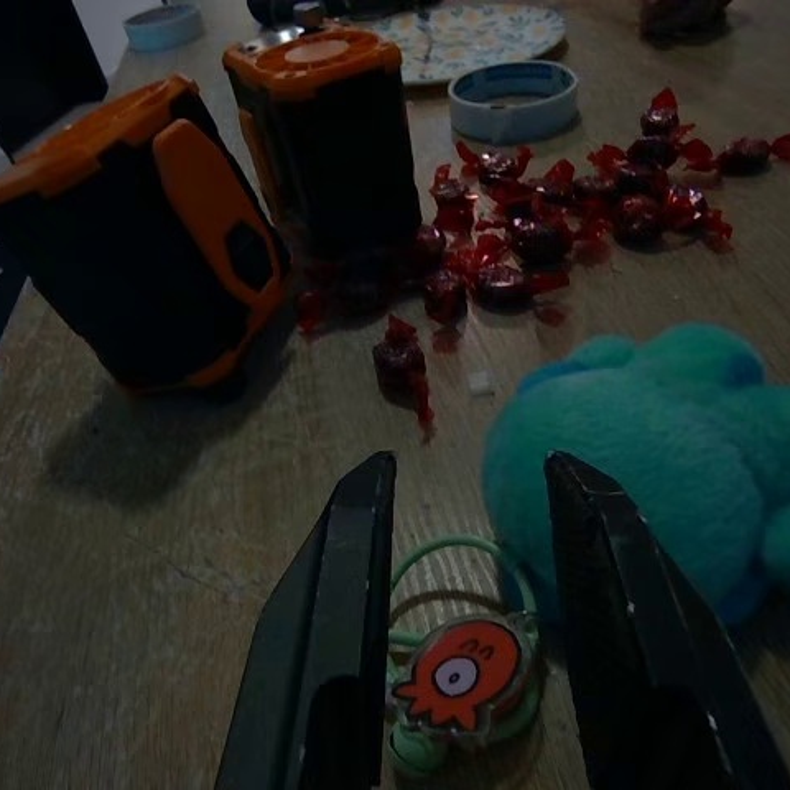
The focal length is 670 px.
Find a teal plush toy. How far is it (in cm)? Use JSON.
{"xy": [741, 468], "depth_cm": 14.6}
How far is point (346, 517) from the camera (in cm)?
8.6
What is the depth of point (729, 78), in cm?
41.4
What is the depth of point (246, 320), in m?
0.247
